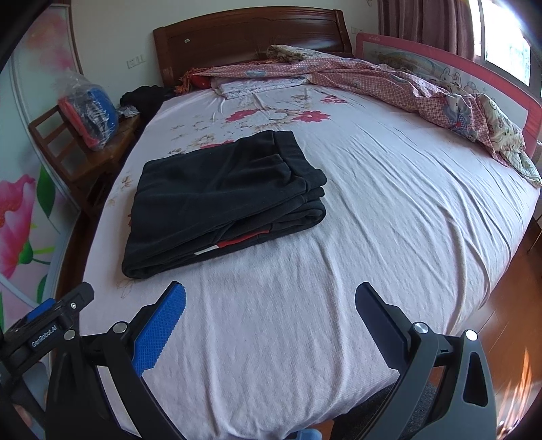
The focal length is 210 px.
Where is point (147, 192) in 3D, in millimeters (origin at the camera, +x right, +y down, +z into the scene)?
(-208, -58, 303)

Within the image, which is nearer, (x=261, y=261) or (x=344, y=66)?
(x=261, y=261)

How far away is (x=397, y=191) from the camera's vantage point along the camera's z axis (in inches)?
12.35

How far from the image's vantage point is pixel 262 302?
0.226 meters

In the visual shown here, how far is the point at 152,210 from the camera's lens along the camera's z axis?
27.1 centimetres

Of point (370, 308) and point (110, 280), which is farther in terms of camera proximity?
point (110, 280)

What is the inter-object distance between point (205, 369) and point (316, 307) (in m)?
0.141

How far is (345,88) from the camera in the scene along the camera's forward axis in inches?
29.51

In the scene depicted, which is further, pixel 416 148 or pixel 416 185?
pixel 416 148

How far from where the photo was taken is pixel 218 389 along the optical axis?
163mm

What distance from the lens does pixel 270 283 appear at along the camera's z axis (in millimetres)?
239

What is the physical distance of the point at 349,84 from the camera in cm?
74.2

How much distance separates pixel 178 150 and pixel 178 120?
1.027 ft

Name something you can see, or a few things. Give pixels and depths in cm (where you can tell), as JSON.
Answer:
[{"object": "pink patterned quilt", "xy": [423, 87], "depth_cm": 51.1}, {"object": "wooden headboard", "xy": [251, 37]}]

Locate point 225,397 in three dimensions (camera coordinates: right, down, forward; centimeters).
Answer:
(-4.7, 17.5, 15.8)

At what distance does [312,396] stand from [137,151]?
76.0 centimetres

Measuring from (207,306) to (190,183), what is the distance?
0.634ft

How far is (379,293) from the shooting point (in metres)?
0.215
